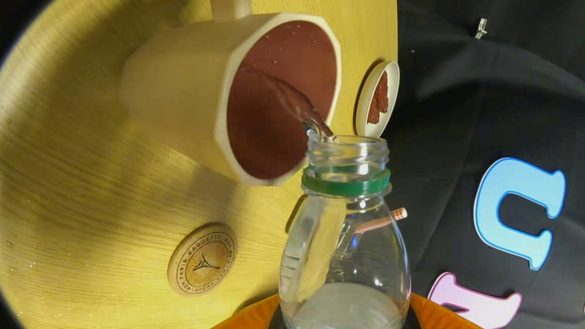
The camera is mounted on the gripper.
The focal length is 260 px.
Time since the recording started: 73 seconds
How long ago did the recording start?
73 seconds

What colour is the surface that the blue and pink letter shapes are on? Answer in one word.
Black

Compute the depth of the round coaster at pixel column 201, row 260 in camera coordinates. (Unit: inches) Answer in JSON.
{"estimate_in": 9.6}

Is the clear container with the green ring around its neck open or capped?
open, with no cap

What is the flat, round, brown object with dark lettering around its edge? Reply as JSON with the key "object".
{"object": "coaster"}

